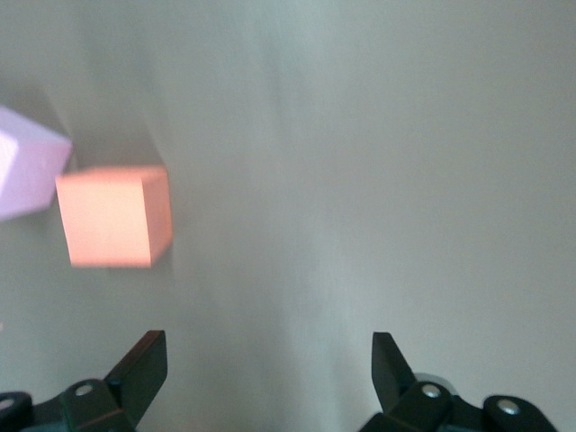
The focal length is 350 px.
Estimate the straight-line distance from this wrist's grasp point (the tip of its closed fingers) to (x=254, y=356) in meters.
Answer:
0.20

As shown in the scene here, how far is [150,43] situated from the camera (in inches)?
10.77

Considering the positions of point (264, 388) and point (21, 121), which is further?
point (264, 388)

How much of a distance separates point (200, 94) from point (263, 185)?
0.09 metres

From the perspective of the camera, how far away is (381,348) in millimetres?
136

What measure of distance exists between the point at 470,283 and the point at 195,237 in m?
0.27

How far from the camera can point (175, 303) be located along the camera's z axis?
12.96 inches

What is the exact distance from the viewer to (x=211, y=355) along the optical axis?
0.34 m

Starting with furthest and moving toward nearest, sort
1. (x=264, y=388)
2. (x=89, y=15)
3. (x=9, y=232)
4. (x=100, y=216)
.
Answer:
1. (x=264, y=388)
2. (x=9, y=232)
3. (x=89, y=15)
4. (x=100, y=216)

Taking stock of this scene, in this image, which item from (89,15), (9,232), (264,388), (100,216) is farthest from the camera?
(264,388)

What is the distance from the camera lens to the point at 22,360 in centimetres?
33.7

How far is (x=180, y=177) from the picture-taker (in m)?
0.30

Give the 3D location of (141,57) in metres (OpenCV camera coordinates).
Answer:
(-0.119, -0.130, 0.276)

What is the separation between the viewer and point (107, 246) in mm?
250

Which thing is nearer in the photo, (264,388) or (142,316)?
(142,316)

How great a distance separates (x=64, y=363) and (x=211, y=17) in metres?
0.35

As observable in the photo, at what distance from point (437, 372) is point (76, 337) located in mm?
364

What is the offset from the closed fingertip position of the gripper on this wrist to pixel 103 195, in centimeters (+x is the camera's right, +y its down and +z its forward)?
(-11.9, -7.9, 7.6)

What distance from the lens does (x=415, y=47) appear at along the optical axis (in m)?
0.28

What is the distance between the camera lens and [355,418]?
373 mm

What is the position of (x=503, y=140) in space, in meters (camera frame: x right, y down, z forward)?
(0.188, -0.070, 0.305)

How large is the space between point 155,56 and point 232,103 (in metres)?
0.07

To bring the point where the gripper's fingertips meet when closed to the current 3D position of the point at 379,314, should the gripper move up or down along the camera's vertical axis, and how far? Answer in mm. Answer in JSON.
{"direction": "down", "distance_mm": 31}

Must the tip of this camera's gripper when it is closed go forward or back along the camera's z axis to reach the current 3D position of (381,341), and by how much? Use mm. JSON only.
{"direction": "back", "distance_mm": 24}

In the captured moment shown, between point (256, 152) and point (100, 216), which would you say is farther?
point (256, 152)

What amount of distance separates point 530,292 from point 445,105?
0.21 metres

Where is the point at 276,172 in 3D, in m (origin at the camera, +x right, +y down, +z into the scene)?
(-0.012, -0.041, 0.303)
